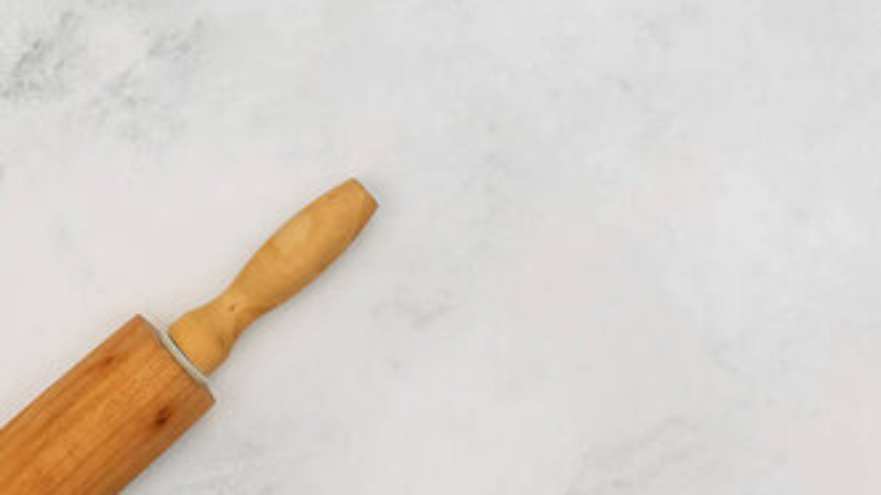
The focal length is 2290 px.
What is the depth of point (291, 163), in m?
0.800
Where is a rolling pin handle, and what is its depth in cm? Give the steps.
Location: (275, 272)
Opposite edges: (184, 355), (365, 190)
Apparent size = √((365 - 184)² + (355 - 190)²) = 245 px
True size ≈ 8.3 cm
Distance from the camera = focal length · true size / apparent size = 2290 · 8.3 / 245 = 77.6 cm
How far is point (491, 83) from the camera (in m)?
0.806
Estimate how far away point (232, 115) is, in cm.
80.0
